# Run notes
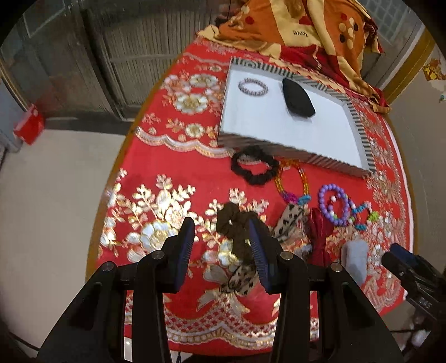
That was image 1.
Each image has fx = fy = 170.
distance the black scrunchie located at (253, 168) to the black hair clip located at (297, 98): 18.0cm
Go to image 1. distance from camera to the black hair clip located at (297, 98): 28.8cm
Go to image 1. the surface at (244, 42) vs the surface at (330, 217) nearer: The surface at (330, 217)
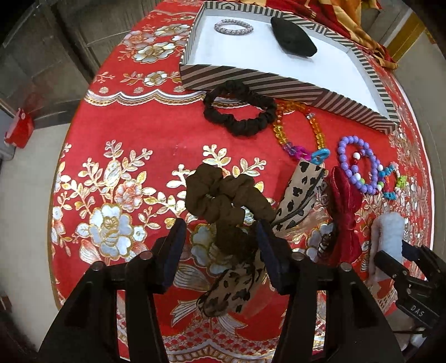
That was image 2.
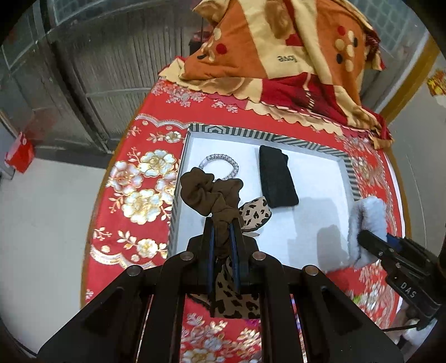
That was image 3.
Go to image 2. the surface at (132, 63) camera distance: 17.2cm
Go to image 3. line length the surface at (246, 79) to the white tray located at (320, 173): 27.5cm
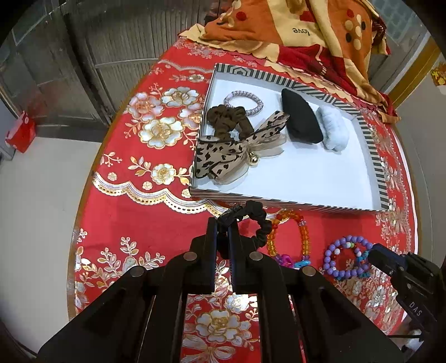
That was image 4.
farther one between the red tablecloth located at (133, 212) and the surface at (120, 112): The surface at (120, 112)
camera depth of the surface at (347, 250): 19.5cm
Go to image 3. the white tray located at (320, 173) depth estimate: 30.4cm
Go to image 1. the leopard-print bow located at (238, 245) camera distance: 19.6cm
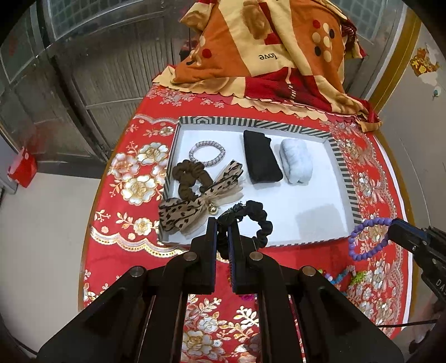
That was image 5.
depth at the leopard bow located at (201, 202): 24.3cm
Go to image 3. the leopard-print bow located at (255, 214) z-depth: 17.9cm
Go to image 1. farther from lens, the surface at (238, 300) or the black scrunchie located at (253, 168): The black scrunchie located at (253, 168)
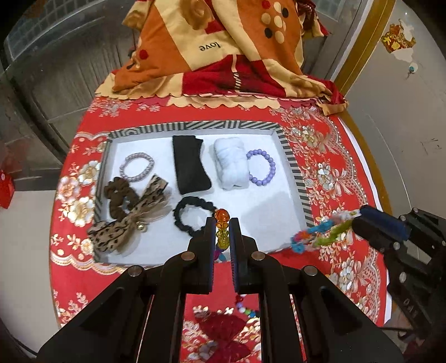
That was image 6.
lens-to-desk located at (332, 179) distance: 32.2cm
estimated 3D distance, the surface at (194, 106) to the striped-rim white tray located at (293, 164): 24.4cm
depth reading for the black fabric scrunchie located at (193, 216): 25.5cm
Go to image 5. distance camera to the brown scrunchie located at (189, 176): 26.2cm
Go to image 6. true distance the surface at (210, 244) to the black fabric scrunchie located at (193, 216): 16.9cm
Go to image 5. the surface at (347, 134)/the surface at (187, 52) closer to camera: The surface at (347, 134)
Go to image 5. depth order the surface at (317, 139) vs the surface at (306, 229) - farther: The surface at (317, 139)
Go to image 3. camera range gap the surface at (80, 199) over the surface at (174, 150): 72.4cm
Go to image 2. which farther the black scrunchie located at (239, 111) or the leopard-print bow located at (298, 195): The black scrunchie
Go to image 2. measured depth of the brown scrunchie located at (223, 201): 12.5cm
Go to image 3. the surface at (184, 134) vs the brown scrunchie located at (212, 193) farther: The surface at (184, 134)
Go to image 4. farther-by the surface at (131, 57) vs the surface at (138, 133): 38.7cm
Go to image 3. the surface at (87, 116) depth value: 82.3cm
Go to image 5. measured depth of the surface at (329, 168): 31.6cm
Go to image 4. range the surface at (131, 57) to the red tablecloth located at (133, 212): 86.3cm
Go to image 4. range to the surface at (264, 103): 26.6cm
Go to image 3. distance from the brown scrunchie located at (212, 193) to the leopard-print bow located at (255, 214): 5.5cm
